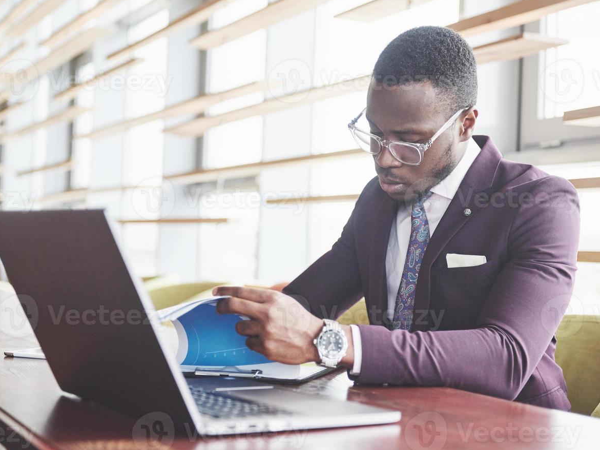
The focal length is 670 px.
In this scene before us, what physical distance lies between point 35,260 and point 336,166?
2.56 meters

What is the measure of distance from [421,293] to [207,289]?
3.81 ft

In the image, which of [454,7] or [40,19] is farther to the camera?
[40,19]

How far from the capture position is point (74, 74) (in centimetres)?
629

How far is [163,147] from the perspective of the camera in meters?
4.53

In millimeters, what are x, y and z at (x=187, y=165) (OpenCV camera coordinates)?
(-766, -407, 4565)

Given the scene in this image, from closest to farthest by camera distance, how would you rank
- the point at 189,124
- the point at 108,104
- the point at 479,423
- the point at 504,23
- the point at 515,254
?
the point at 479,423 → the point at 515,254 → the point at 504,23 → the point at 189,124 → the point at 108,104

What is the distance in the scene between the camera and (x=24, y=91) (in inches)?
253

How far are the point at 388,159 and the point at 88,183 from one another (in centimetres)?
459

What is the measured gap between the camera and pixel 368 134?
1416mm

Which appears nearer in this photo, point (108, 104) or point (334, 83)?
point (334, 83)

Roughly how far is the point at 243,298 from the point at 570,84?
69.5 inches

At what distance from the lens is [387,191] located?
1448mm

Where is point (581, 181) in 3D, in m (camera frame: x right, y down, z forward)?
(0.71, -0.11, 1.65)

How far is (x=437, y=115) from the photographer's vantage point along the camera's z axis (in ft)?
4.53

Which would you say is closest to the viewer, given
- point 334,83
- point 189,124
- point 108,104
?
point 334,83

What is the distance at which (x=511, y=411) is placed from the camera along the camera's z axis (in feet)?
2.87

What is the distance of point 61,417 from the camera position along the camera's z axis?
804 mm

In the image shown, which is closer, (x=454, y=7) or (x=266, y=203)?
(x=454, y=7)

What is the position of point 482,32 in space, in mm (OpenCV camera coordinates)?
(503, -529, 1810)

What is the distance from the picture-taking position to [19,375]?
1.06 meters

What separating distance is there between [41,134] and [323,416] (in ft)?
22.0

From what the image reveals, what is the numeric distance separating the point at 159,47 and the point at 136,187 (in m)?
1.46
